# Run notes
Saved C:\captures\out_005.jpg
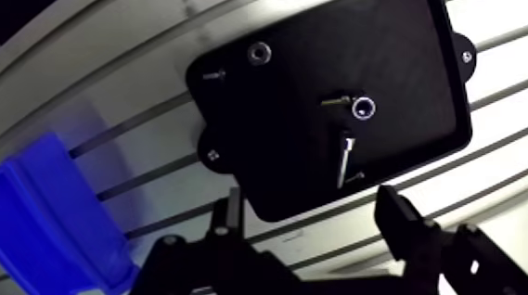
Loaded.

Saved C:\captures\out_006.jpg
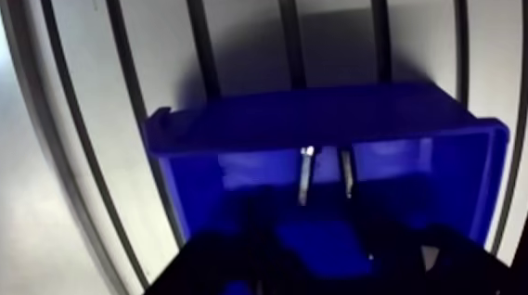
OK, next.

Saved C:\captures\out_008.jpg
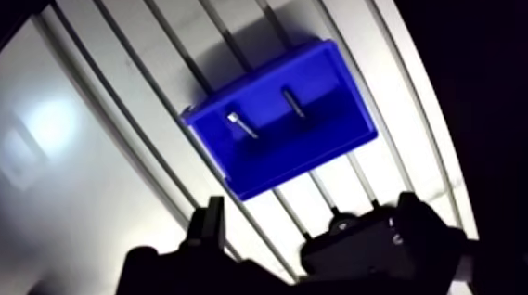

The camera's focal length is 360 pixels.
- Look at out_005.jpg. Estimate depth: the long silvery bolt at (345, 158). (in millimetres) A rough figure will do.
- 280 millimeters
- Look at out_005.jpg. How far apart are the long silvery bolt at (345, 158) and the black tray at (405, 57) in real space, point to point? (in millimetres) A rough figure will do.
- 94 millimeters
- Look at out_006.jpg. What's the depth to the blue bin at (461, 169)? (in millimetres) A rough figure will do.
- 162 millimeters
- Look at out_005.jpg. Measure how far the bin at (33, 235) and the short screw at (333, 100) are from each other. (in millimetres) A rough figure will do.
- 324 millimeters
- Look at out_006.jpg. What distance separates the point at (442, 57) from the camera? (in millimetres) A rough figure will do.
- 184 millimeters
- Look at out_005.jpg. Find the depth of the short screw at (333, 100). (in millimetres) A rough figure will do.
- 264 millimeters
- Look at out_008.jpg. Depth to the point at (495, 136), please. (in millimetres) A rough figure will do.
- 1334 millimeters
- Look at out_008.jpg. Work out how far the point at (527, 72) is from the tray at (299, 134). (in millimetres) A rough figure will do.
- 1438 millimeters
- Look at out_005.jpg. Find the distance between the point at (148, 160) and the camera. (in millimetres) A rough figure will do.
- 296 millimeters
